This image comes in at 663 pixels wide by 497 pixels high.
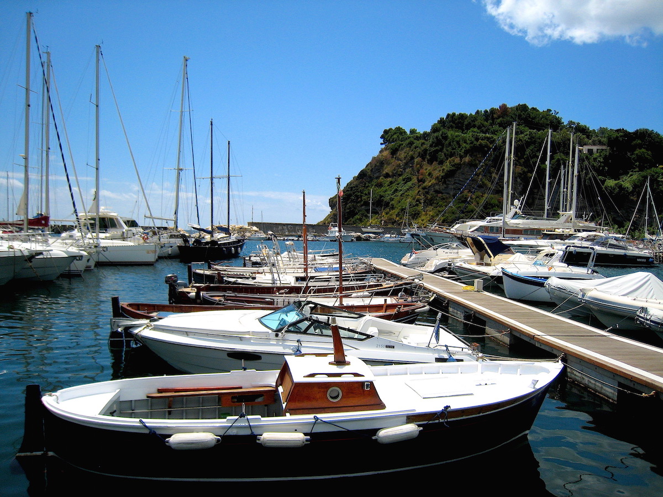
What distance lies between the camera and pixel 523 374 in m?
8.30

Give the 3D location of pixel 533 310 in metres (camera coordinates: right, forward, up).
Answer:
(7.72, 16.22, -2.37)

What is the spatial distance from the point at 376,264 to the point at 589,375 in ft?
71.7

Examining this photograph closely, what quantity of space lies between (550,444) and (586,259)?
39882 millimetres

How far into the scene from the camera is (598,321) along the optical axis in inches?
703

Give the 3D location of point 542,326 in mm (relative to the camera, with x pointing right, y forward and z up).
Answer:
(6827, 13734, -2508)

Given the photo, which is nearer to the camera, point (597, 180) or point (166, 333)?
point (166, 333)

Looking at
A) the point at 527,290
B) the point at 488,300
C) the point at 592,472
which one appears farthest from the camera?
the point at 527,290

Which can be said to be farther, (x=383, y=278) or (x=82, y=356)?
(x=383, y=278)

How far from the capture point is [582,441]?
27.0ft

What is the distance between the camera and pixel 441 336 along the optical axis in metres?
11.5

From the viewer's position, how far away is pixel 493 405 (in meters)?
6.71

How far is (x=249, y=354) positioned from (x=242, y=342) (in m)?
0.37

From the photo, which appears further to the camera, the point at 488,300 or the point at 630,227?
the point at 630,227

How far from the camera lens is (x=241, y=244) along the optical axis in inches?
1970

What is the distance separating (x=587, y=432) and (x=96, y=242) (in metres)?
37.6

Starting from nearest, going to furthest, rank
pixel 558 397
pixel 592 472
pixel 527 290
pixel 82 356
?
pixel 592 472
pixel 558 397
pixel 82 356
pixel 527 290

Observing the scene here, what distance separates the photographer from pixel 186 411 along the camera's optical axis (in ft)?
22.1

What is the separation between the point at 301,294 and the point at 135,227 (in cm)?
4149

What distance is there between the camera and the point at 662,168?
7256 centimetres

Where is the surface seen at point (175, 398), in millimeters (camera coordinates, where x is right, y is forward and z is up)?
(-2458, 6719, -2371)

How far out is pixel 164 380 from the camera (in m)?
6.87

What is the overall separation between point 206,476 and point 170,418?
55.2 inches
